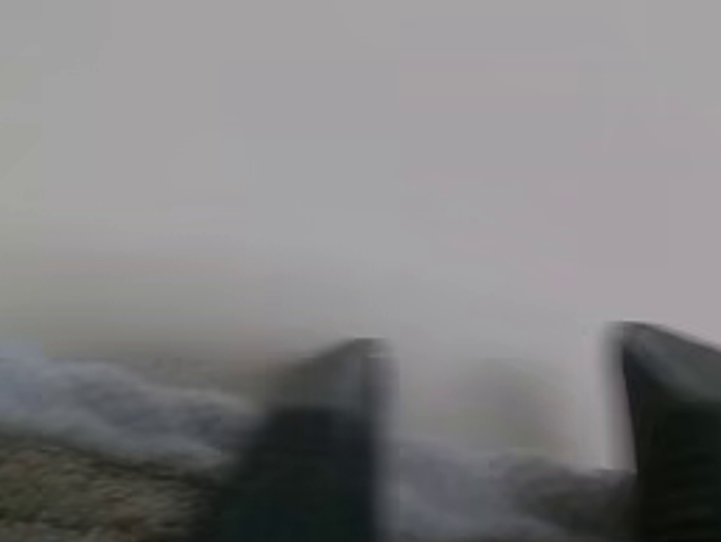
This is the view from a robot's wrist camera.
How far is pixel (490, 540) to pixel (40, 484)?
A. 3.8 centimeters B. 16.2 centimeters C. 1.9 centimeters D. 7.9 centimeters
A
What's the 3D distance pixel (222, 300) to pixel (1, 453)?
3.4 centimeters
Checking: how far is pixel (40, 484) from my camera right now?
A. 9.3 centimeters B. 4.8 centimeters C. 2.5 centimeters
A
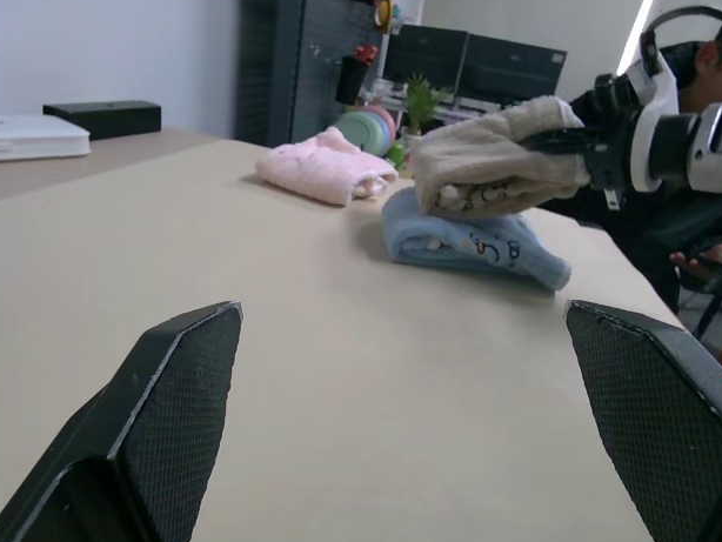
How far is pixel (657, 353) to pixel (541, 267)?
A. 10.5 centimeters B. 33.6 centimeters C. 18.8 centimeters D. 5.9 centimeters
B
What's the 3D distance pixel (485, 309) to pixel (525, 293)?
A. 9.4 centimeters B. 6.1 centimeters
B
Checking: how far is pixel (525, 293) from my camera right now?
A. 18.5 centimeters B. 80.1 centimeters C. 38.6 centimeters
C
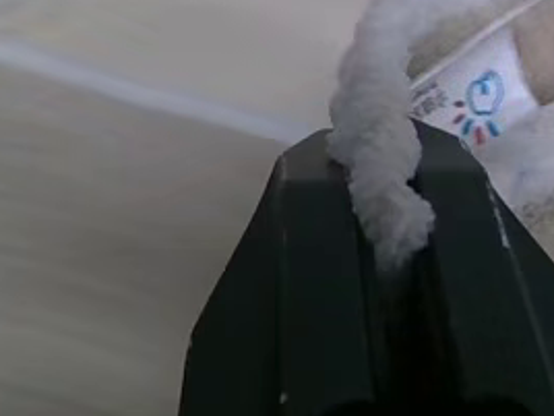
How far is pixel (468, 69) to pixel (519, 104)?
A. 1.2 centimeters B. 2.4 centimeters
A
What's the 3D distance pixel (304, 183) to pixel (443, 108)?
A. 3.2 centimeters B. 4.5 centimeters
B
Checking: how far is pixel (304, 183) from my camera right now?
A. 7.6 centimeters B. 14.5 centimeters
A
